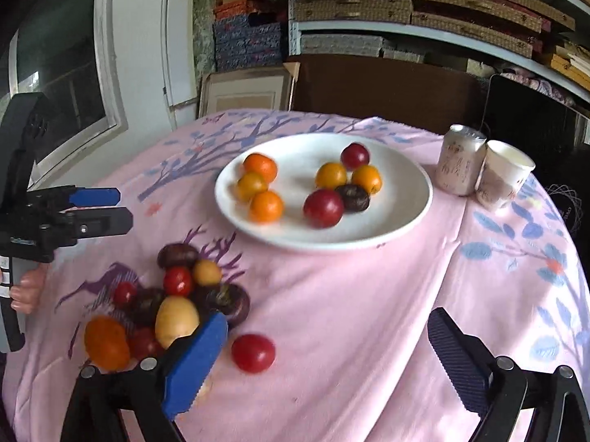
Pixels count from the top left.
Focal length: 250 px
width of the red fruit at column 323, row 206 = 40 mm
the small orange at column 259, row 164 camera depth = 287 mm
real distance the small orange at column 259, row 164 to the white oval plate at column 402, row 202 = 176 mm
